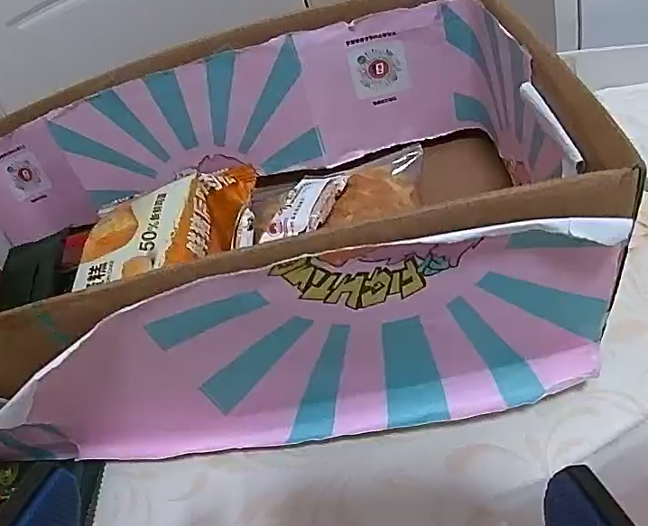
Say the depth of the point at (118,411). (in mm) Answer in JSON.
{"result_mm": 199}

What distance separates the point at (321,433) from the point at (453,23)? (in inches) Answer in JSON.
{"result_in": 9}

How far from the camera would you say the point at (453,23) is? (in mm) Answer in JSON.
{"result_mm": 276}

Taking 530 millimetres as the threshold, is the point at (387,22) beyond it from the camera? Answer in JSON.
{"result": false}

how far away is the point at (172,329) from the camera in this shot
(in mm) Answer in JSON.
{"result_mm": 169}

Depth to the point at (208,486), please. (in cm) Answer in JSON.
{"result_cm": 20}

